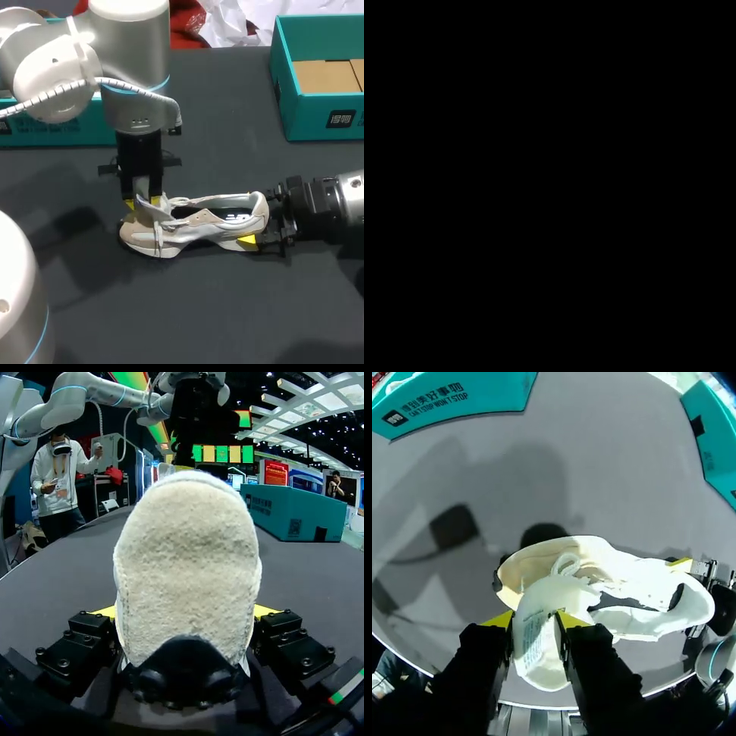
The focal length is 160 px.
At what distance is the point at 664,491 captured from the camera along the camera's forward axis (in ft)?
0.689

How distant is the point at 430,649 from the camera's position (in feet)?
0.769

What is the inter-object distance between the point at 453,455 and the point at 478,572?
197 mm

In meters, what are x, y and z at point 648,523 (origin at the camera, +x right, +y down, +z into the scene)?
(0.148, -0.047, 0.216)

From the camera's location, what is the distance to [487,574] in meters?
0.216

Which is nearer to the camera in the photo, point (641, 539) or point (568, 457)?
point (568, 457)

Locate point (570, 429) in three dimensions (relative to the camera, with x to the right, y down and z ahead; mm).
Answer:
(29, -190, 190)

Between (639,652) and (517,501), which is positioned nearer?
(517,501)

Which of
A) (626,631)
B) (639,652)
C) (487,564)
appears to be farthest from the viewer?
(639,652)

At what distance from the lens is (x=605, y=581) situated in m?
0.207

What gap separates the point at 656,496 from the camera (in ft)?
0.692

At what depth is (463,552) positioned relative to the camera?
0.690 ft

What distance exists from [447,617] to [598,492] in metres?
0.321

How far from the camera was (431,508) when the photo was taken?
0.197 meters

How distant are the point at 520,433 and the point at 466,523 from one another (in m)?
0.160

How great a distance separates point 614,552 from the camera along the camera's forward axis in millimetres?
212

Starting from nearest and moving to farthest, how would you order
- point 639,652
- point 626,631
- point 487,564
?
point 626,631 < point 487,564 < point 639,652

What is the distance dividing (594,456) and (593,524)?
0.103 m

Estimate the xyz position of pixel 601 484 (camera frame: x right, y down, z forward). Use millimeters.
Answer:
(68, -98, 206)

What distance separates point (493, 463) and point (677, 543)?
0.329 meters

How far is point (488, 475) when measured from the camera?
0.196m

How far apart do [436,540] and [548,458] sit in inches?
8.32

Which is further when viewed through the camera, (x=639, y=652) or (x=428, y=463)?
(x=639, y=652)
